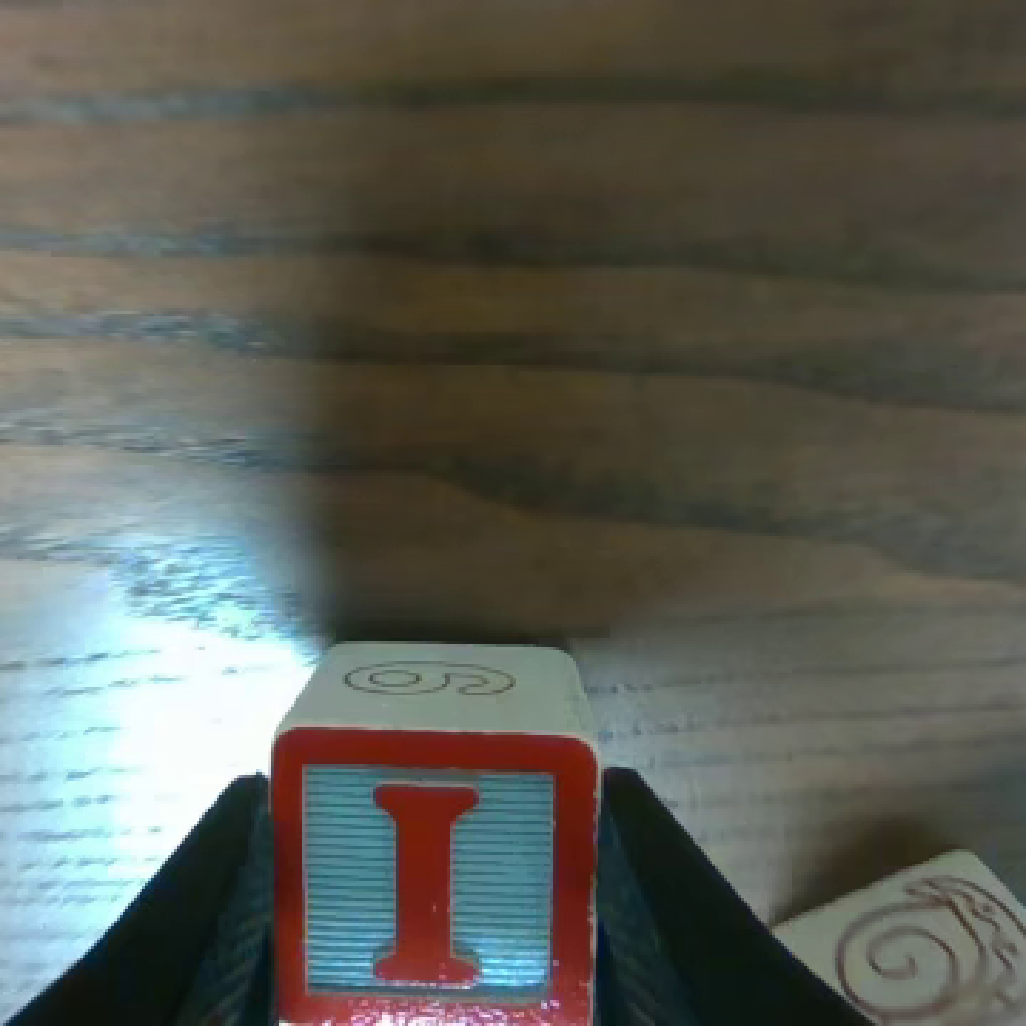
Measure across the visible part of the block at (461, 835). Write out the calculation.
True span ≈ 2.9 cm
Edges: (275, 835), (597, 835)
Span in pixels = 597 - 275 = 322 px
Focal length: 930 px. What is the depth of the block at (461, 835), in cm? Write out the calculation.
Depth = focal length × true span / span in pixels = 930 × 2.9 / 322 = 8.4 cm
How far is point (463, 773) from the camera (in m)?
0.082
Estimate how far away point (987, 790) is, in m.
0.118
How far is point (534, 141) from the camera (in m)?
0.101
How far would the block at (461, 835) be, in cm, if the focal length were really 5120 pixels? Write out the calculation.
Depth = focal length × true span / span in pixels = 5120 × 2.9 / 322 = 46.1 cm
